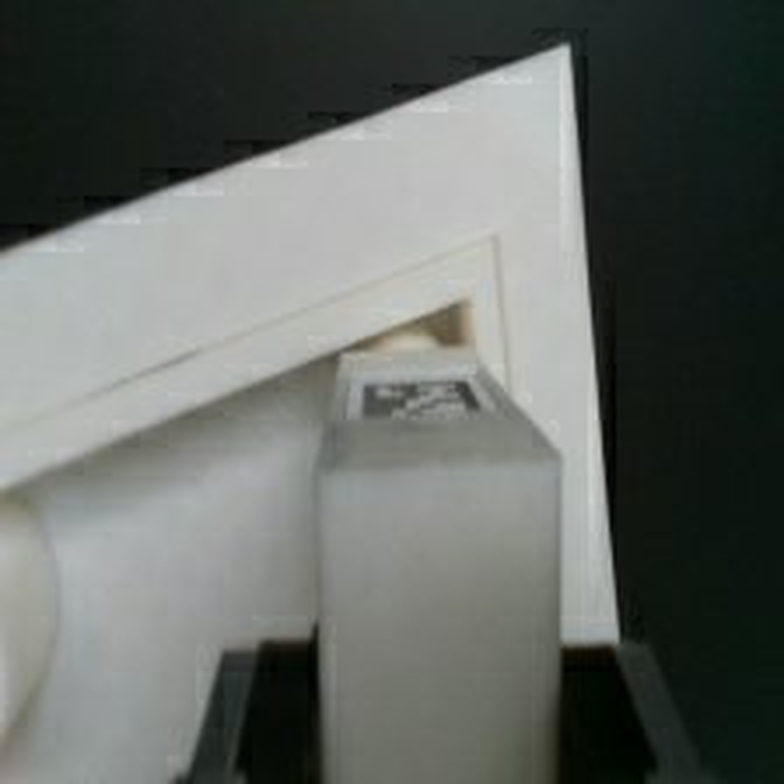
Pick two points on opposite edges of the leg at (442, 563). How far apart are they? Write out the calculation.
Actual size ≈ 3.0 cm
Edges: (323, 563), (558, 563)
Size in the image = 558 - 323 = 235 px
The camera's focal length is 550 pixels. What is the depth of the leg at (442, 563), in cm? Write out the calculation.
Depth = focal length × actual size / size in the image = 550 × 3.0 / 235 = 7.0 cm
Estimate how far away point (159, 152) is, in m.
0.147
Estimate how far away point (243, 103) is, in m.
0.147
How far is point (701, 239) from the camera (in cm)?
16.4
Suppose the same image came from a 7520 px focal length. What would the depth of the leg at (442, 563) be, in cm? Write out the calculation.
Depth = focal length × actual size / size in the image = 7520 × 3.0 / 235 = 96.0 cm
